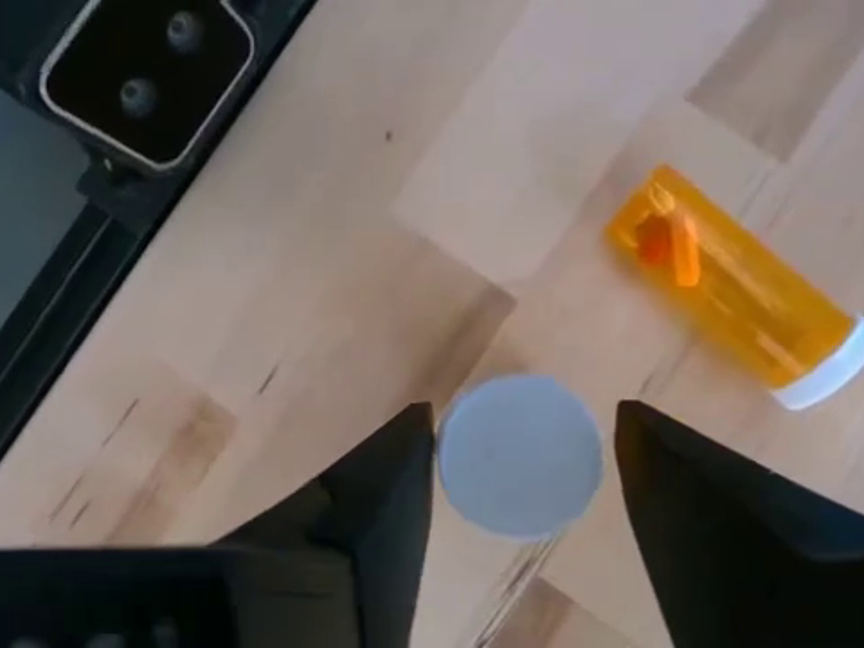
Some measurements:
Is the measured width of the yellow bottle above 1 cm? (yes/no) Yes.
Relative to the white cap at column 841, row 366, where is the yellow bottle at column 805, row 344 along the camera's left/right, up/down and forward/back axes? 0.7 cm to the left, 0.5 cm up and 0.3 cm forward.
